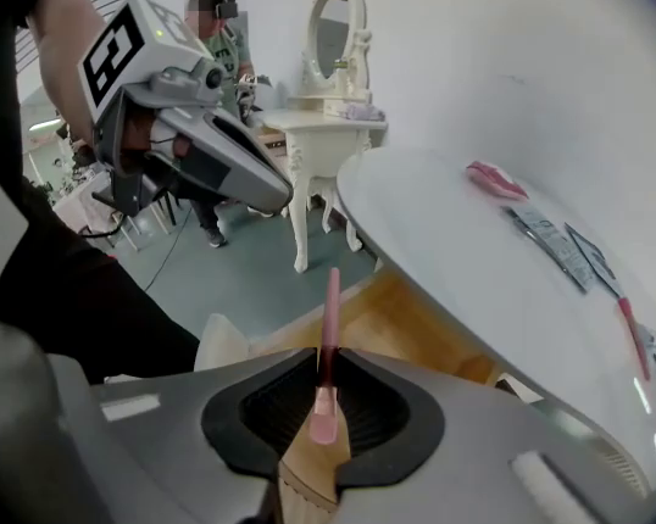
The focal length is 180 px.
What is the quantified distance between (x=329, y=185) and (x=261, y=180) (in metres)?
1.06

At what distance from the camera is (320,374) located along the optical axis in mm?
96

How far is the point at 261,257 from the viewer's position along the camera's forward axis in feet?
3.96

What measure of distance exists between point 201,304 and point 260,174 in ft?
3.79

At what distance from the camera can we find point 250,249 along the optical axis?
4.144 feet

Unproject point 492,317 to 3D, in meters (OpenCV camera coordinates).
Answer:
(0.098, 0.033, 0.086)

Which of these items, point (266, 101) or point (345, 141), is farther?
point (266, 101)

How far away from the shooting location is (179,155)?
0.09 m

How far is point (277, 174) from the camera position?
0.431 ft

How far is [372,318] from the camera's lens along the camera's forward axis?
325 mm

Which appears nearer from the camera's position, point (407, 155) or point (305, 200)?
point (407, 155)

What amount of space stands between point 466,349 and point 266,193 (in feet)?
1.24

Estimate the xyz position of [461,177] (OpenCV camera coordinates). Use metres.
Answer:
(0.220, -0.141, 0.250)

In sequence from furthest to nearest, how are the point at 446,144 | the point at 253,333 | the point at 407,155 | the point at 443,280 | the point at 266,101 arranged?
the point at 266,101 → the point at 253,333 → the point at 446,144 → the point at 407,155 → the point at 443,280

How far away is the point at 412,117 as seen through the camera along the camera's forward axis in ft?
1.89

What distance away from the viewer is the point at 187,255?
1.24m

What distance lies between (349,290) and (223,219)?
167.0cm

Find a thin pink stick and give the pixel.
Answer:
[332, 304]
